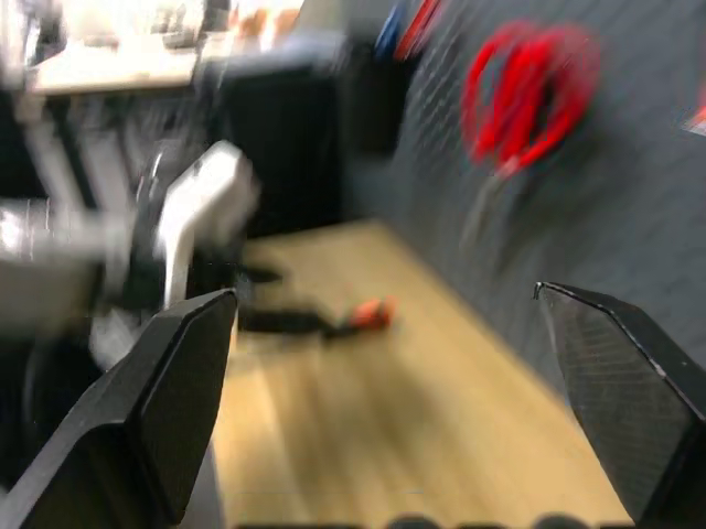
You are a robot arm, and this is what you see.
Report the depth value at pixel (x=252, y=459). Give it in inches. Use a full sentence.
The distance from the camera to pixel (x=252, y=459) comes out to 13.7 in.
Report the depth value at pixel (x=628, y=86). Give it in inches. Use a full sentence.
The distance from the camera to pixel (x=628, y=86) comes out to 10.2 in.
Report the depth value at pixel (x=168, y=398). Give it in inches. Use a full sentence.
The distance from the camera to pixel (x=168, y=398) comes out to 2.8 in.
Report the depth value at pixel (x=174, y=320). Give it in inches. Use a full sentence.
The distance from the camera to pixel (x=174, y=320) comes out to 3.2 in.
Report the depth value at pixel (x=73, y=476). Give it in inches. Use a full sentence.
The distance from the camera to pixel (x=73, y=476) comes out to 2.3 in.
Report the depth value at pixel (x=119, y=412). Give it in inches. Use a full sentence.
The distance from the camera to pixel (x=119, y=412) comes out to 2.4 in.
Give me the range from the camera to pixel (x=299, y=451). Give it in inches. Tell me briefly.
The distance between the lens and pixel (x=299, y=451) is 13.8 in.
